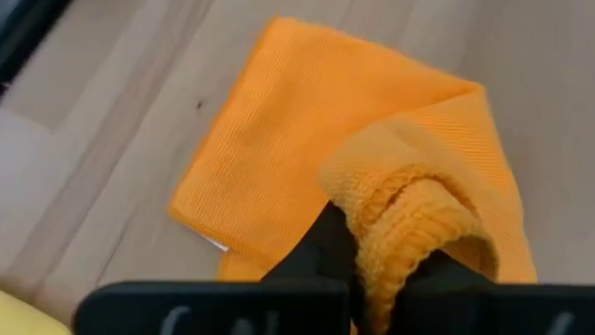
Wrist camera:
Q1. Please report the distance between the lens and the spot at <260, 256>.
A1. Roughly 19.5 centimetres.

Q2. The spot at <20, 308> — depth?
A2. It's roughly 19.6 centimetres from the lens.

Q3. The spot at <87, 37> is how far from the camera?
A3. Depth: 24.7 centimetres.

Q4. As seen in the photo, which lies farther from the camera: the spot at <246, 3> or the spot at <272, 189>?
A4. The spot at <246, 3> sits farther back.

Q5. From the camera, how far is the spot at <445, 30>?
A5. It's roughly 25.9 centimetres from the lens.

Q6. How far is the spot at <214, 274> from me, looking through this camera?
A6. Depth: 21.4 centimetres.

